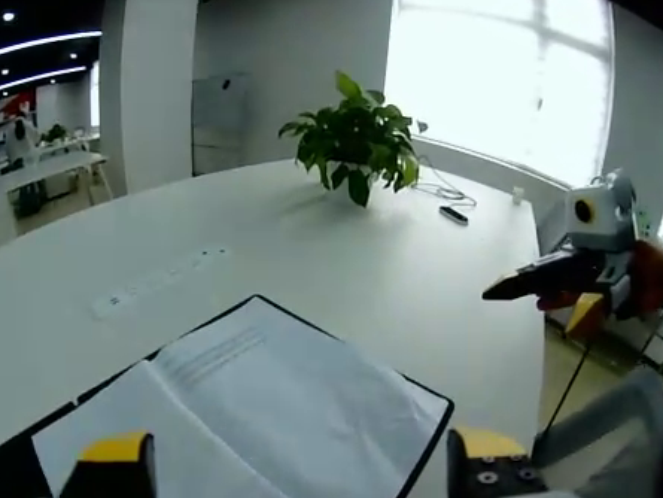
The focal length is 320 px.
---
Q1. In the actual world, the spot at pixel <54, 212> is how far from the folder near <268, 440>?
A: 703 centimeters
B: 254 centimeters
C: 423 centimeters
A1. C

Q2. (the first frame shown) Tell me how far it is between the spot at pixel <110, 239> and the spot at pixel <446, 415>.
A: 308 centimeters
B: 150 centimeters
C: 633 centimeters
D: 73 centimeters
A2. D

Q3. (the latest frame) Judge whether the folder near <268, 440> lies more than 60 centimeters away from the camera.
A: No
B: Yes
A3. A

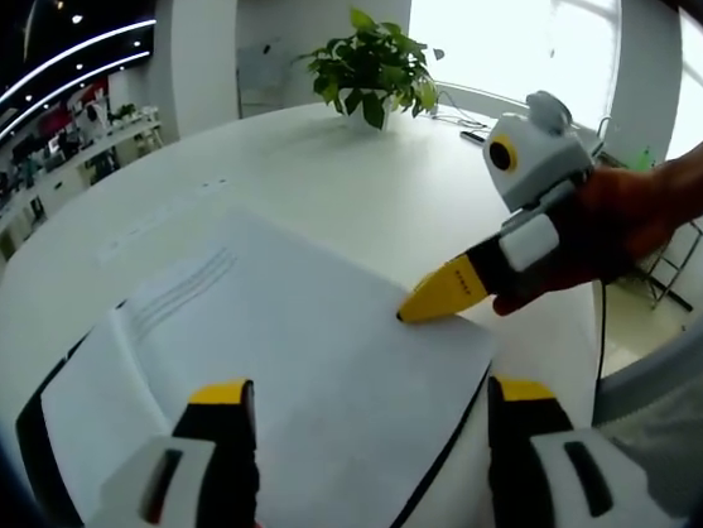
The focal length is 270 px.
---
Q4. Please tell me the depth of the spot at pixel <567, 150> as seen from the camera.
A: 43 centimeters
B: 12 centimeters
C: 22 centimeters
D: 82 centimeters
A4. B

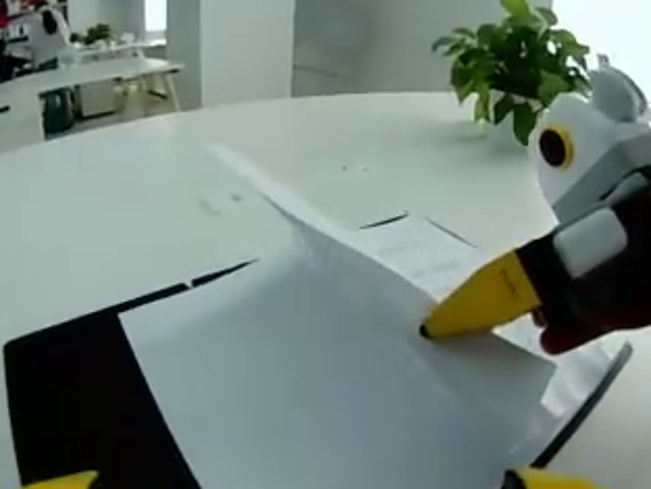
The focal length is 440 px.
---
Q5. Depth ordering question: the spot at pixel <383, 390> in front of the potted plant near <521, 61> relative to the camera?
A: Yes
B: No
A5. A

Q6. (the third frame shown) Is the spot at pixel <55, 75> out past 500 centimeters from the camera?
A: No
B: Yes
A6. A

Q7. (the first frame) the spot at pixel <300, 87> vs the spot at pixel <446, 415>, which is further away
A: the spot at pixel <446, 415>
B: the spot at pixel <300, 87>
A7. B

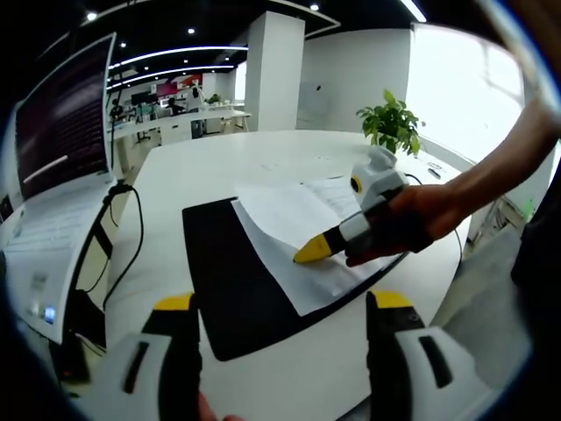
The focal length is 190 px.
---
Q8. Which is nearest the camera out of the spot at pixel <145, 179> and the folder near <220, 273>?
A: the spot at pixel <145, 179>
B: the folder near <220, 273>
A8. B

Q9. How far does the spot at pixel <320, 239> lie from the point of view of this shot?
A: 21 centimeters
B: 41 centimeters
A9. A

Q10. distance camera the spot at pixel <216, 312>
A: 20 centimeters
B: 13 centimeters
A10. A

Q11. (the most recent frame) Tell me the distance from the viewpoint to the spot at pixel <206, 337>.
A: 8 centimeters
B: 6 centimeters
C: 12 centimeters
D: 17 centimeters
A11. D

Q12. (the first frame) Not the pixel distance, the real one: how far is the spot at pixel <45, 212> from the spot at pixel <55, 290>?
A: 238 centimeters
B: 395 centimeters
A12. B

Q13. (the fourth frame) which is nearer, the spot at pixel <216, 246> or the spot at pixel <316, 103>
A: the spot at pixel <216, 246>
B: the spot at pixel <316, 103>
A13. A

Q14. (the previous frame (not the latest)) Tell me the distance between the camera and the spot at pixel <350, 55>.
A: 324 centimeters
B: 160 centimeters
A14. A

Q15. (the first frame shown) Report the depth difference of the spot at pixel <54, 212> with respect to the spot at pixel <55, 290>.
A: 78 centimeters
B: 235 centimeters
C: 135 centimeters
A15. B

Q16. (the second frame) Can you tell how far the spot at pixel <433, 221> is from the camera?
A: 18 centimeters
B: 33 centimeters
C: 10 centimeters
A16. B

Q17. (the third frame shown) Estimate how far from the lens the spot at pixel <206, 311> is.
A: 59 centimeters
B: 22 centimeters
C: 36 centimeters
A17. C

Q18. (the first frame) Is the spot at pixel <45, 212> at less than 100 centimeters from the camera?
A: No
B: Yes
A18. A

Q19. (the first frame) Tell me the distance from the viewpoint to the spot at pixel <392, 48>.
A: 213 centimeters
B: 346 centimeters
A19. A

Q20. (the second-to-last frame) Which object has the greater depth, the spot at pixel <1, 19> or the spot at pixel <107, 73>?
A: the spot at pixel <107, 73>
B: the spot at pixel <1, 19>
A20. B

